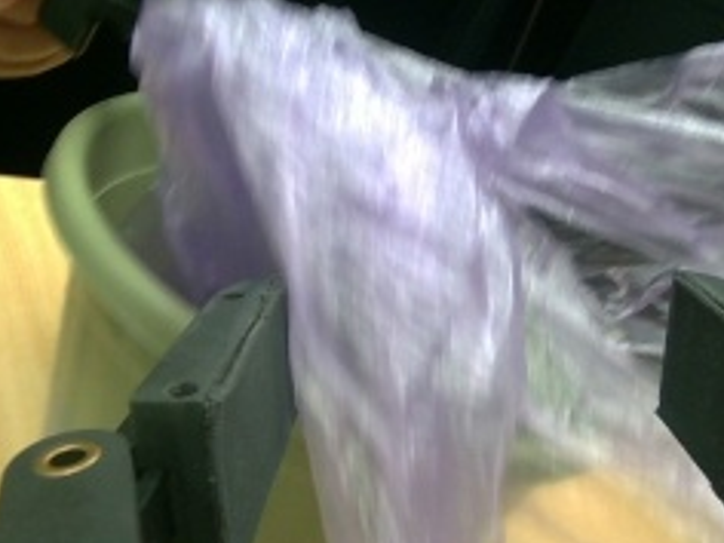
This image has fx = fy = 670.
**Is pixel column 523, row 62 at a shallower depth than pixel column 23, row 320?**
No.

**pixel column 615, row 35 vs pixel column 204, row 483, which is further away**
Pixel column 615, row 35.

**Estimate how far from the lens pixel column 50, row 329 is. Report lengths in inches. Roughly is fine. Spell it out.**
Seventeen inches.

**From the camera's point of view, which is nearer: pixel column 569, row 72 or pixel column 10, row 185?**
Pixel column 10, row 185.

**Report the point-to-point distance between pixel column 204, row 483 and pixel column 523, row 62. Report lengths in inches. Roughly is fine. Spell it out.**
Sixty-seven inches.

